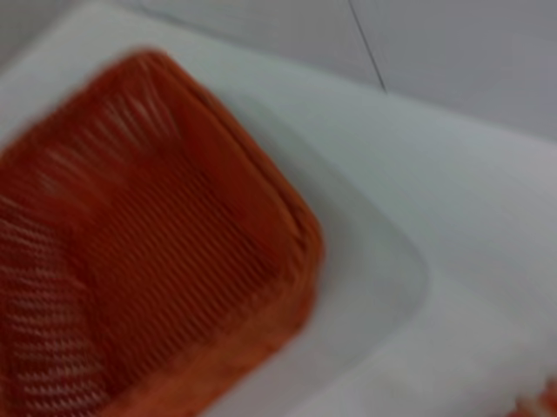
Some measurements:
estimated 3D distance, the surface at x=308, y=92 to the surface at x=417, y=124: 3.4 in
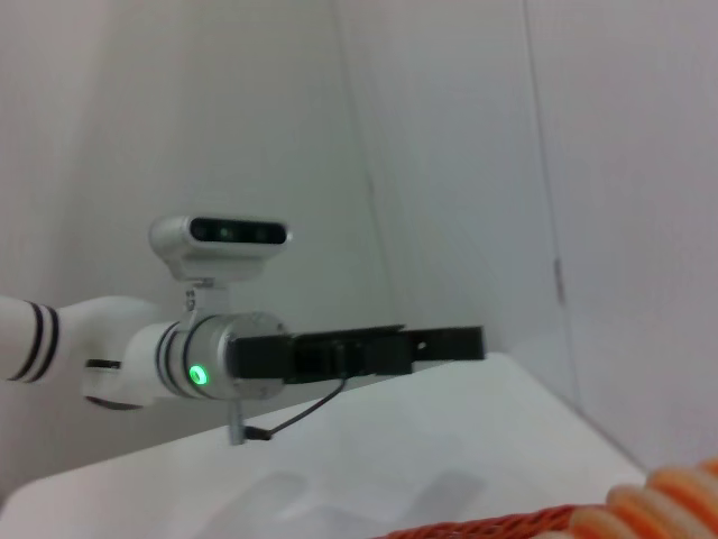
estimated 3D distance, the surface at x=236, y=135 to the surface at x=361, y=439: 17.7 in
